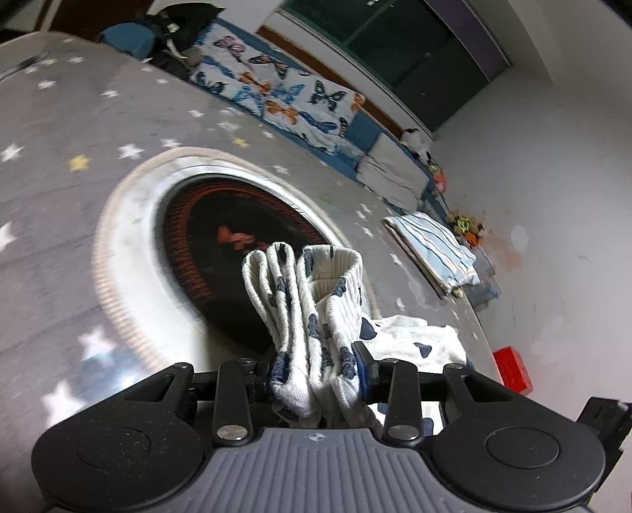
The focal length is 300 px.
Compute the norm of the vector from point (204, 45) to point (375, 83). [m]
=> 1.50 m.
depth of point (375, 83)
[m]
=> 2.11 m.
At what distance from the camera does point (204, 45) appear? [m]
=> 1.18 m.
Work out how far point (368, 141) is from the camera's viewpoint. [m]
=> 1.91 m.
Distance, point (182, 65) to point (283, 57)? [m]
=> 0.73 m.
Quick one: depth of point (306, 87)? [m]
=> 1.52 m.
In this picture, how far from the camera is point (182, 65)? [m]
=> 1.01 m.
